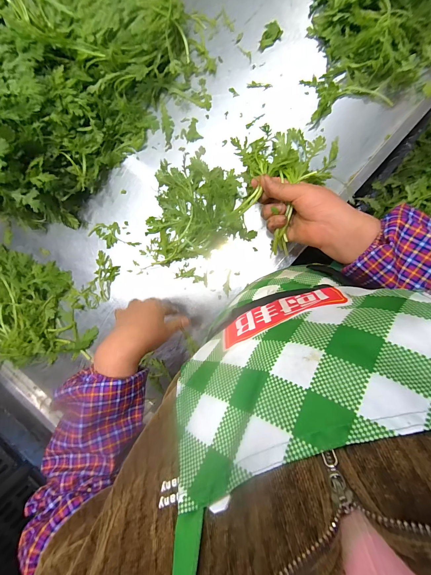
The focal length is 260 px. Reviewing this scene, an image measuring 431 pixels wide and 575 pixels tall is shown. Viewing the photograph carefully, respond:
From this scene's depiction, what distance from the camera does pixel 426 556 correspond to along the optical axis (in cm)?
10.2

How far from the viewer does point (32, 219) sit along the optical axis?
523 millimetres

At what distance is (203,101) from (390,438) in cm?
56.5

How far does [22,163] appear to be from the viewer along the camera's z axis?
1.379ft

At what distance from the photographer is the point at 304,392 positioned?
17.5cm

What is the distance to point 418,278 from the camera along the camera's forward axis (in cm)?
27.2

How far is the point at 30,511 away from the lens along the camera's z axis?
293 mm

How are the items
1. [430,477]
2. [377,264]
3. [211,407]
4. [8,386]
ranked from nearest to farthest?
[430,477], [211,407], [377,264], [8,386]

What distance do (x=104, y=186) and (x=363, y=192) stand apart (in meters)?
0.551

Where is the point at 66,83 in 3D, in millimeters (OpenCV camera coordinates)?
(-248, -339, 428)

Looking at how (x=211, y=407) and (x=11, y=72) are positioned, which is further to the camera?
(x=11, y=72)

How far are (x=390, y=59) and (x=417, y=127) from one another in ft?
0.675

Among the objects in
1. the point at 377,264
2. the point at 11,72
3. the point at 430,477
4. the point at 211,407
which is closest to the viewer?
the point at 430,477

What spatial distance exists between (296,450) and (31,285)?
55.4 cm

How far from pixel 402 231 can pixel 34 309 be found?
632mm

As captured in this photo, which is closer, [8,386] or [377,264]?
[377,264]

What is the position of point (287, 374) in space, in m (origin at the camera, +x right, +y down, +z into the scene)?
(0.052, 0.063, 0.186)

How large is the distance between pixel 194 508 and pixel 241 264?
379 millimetres

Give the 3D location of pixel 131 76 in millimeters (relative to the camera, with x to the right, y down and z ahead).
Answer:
(-144, -362, 441)

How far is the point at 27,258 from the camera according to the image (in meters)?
0.541

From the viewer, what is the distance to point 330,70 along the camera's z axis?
444mm

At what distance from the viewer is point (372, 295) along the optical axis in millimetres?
231
